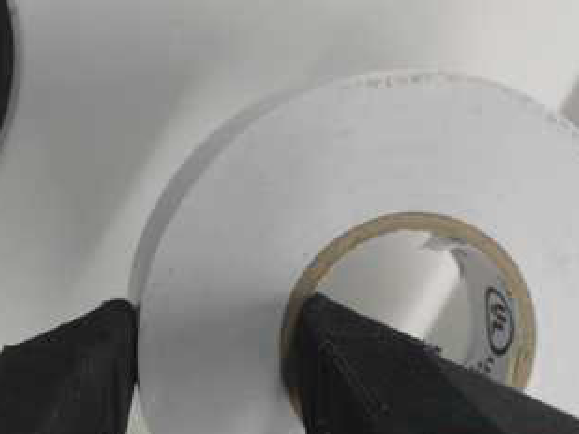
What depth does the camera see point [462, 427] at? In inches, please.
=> The depth is 3.4 in.
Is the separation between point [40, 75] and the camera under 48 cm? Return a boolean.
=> true
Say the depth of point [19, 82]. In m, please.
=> 0.198 m.
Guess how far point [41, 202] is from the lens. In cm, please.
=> I'd say 20.1 cm.
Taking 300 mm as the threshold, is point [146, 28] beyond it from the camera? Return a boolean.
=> false
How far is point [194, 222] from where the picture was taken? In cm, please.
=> Depth: 13.5 cm.
